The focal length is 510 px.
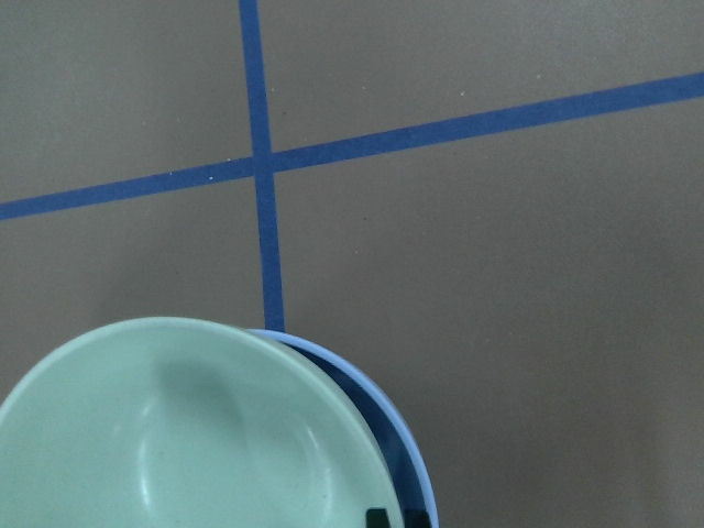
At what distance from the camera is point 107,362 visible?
0.188 metres

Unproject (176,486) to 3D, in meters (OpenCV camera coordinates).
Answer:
(-0.069, 0.089, 0.202)

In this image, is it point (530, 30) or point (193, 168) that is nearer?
point (530, 30)

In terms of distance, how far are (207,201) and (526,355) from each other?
0.169 m

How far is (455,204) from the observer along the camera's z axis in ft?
0.745

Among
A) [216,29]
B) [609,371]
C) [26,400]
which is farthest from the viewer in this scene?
[216,29]

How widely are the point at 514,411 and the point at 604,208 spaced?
0.304 feet

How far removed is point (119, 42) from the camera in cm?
28.3

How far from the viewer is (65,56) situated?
0.292 m

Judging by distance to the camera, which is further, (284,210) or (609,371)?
(284,210)

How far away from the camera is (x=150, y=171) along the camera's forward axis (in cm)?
27.0

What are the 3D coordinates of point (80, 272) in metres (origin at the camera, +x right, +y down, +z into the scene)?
(-0.146, 0.005, 0.275)

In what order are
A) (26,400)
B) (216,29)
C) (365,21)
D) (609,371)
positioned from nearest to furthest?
1. (26,400)
2. (609,371)
3. (365,21)
4. (216,29)

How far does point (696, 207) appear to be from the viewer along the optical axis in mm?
202

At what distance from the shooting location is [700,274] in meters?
0.200

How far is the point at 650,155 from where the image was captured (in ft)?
0.683

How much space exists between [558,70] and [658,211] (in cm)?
7.3

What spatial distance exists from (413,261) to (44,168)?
8.52 inches

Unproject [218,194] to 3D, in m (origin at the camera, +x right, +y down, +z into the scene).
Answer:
(-0.067, -0.035, 0.258)

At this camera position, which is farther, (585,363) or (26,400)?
(585,363)

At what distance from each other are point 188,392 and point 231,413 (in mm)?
18

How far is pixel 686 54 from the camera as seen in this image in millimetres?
207

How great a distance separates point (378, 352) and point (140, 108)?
183 mm
